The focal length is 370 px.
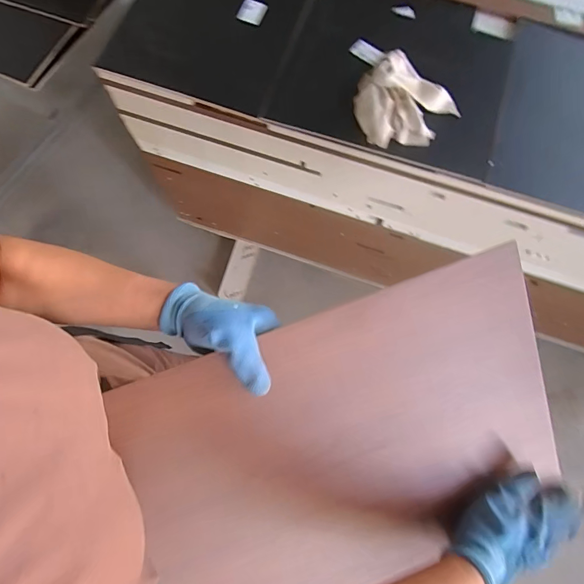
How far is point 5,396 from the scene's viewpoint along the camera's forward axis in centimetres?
21.9

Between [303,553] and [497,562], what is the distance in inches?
7.82

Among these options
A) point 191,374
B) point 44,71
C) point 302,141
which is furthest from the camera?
point 44,71

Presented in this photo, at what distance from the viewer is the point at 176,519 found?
368mm

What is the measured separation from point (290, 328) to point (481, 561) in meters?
0.30

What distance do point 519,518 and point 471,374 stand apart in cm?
16.3

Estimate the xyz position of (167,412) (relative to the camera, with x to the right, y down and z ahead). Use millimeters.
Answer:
(-119, 115, 349)

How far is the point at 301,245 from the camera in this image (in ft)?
4.41

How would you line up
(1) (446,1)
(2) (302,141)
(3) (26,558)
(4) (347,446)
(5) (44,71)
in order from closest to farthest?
(3) (26,558)
(4) (347,446)
(2) (302,141)
(1) (446,1)
(5) (44,71)

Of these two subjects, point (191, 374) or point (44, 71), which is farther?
point (44, 71)

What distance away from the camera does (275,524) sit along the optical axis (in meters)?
0.40

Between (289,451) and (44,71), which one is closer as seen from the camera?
(289,451)

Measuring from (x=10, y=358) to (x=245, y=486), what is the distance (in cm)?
25.4

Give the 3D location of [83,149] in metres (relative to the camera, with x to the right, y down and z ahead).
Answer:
(-0.842, -0.576, 1.475)

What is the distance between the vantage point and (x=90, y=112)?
146.1 cm

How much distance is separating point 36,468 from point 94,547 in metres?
0.06

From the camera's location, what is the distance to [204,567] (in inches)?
15.18

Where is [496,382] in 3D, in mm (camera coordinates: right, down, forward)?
(218, 96, 391)

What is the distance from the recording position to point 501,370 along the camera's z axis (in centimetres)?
38.8

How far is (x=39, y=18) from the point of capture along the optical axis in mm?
1116

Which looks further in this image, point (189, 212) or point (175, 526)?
point (189, 212)

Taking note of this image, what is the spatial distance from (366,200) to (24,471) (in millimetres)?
844

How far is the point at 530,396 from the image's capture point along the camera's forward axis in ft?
1.30
